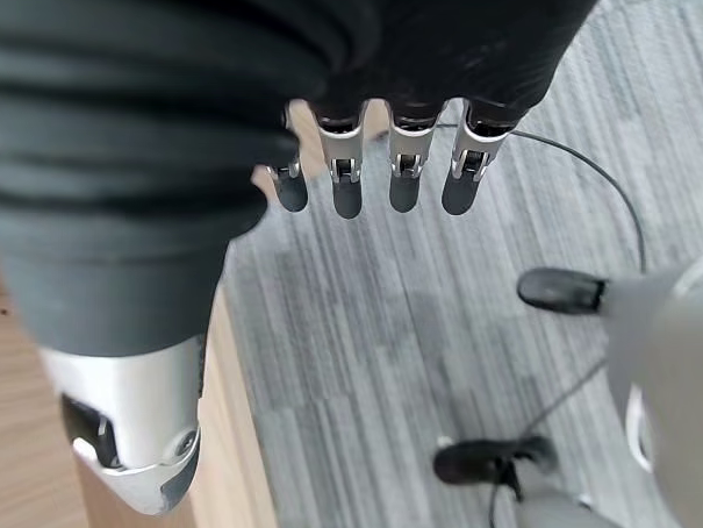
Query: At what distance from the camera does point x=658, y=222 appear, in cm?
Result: ~57.0 centimeters.
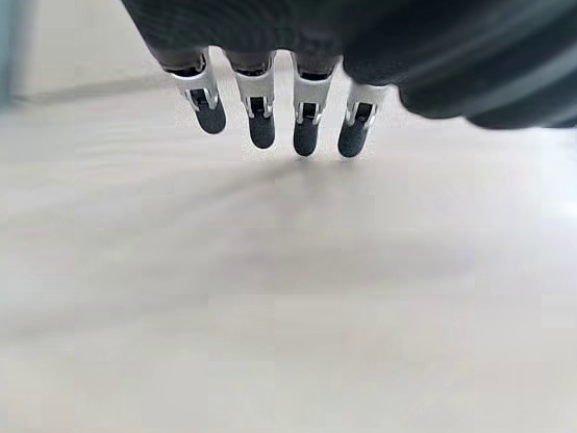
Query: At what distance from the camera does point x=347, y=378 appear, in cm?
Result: ~12.1 centimeters.
